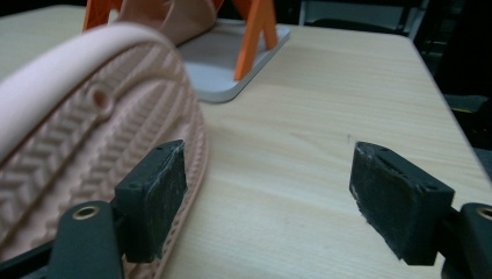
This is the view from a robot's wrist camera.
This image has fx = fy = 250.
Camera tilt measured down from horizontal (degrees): 39
